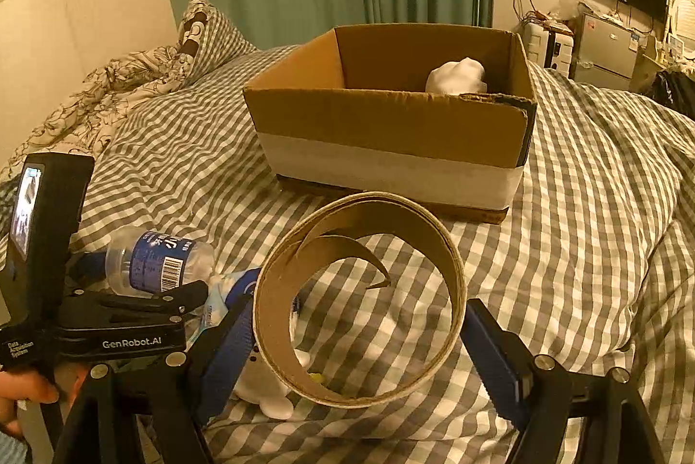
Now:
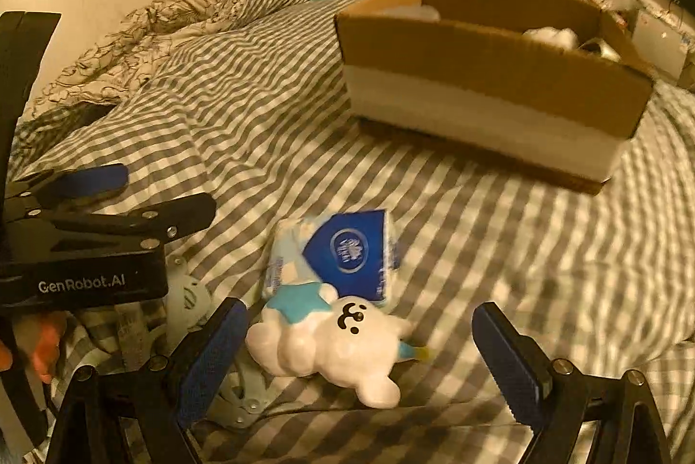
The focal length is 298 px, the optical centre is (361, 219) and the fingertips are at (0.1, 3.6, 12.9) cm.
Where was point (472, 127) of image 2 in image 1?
[373, 176]
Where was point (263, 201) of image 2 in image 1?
[203, 260]
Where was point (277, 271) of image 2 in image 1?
[207, 317]
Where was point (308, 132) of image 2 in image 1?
[239, 193]
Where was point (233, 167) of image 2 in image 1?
[179, 230]
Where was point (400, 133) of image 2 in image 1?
[312, 189]
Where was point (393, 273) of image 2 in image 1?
[294, 315]
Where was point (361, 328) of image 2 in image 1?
[258, 357]
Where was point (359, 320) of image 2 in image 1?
[256, 351]
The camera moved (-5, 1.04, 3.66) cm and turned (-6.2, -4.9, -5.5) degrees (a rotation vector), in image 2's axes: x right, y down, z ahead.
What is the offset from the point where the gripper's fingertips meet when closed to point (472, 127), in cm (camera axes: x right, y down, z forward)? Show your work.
Same point in image 1: (373, 176)
Lens distortion: too large to triangulate
Depth ≈ 18.9 cm
Right of the camera ≈ 7.7 cm
Down from the camera ≈ -6.3 cm
From the fingertips = (right, down, depth) − fingertips = (7.7, -6.3, 18.9) − (0.1, 3.6, 12.9) = (7.6, -9.9, 6.0) cm
Between the fingers? no
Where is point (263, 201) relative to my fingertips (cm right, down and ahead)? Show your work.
Same point in image 1: (203, 260)
Lens distortion: too large to triangulate
Depth ≈ 22.6 cm
Right of the camera ≈ -7.7 cm
Down from the camera ≈ -1.4 cm
From the fingertips = (right, down, depth) − fingertips = (-7.7, -1.4, 22.6) − (0.1, 3.6, 12.9) = (-7.8, -5.0, 9.7) cm
Between the fingers? no
